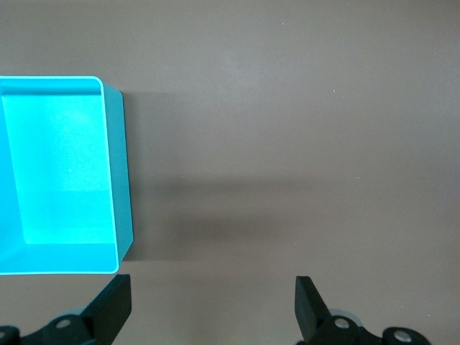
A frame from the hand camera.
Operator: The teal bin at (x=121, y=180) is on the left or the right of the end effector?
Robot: left
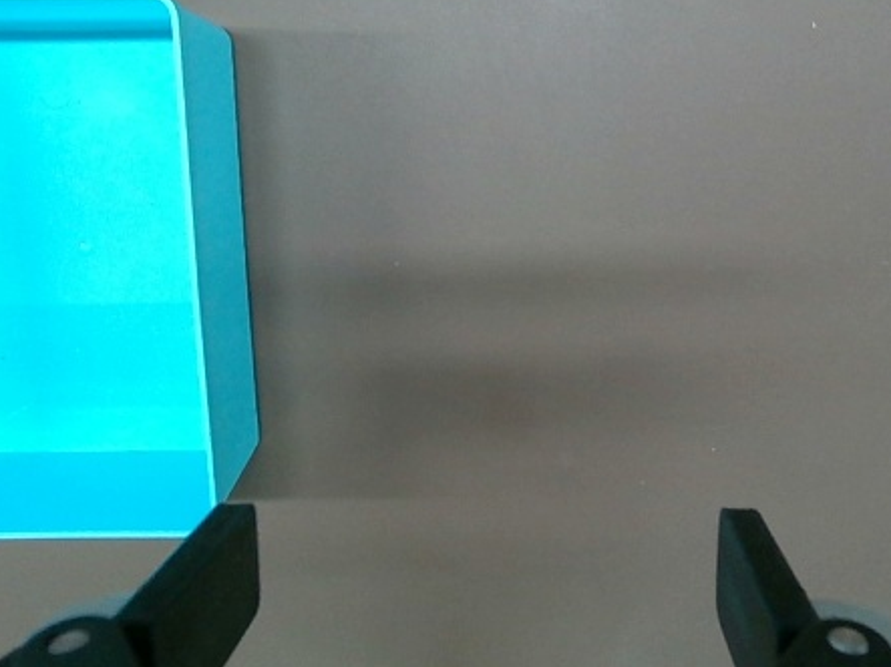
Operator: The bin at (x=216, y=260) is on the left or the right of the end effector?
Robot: left
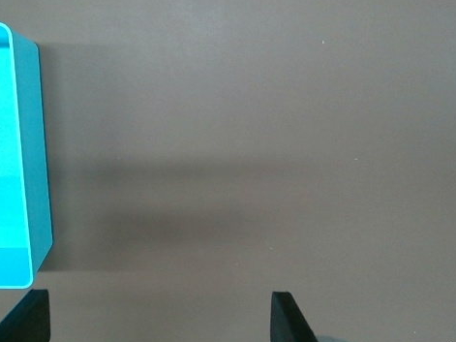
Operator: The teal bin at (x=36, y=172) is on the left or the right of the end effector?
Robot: left
